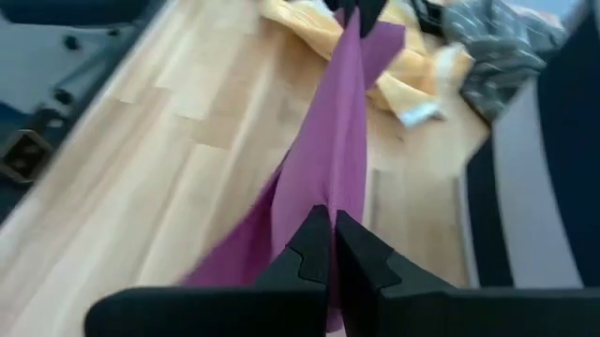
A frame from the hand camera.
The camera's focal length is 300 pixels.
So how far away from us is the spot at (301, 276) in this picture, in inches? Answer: That's 2.4 inches.
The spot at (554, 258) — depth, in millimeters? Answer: The camera is 214 millimeters from the spot at (554, 258).
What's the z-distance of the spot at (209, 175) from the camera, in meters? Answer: Estimated at 0.346 meters.
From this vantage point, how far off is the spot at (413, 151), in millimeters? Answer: The camera is 411 millimeters from the spot at (413, 151).
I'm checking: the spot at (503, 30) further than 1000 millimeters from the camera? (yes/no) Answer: no
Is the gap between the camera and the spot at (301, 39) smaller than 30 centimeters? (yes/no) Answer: no
